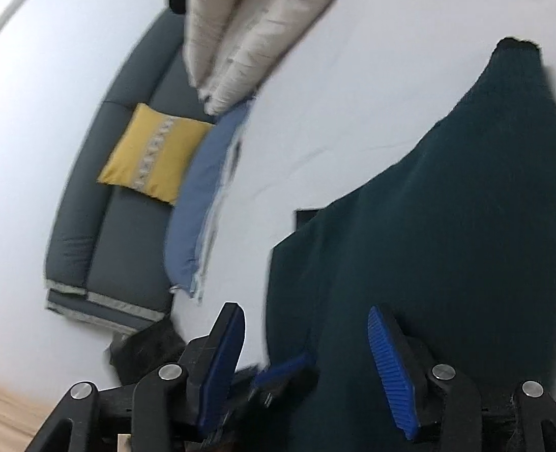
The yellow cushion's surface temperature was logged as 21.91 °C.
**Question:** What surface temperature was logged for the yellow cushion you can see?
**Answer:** The yellow cushion's logged surface temperature was 21.91 °C.

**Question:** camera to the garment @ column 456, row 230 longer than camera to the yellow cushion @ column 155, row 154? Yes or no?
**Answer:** No.

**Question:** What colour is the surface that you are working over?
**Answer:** The surface is white.

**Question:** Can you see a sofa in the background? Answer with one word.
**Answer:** Yes

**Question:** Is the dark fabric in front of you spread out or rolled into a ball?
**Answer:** The dark fabric is spread out.

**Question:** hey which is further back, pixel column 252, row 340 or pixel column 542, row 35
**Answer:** Pixel column 252, row 340.

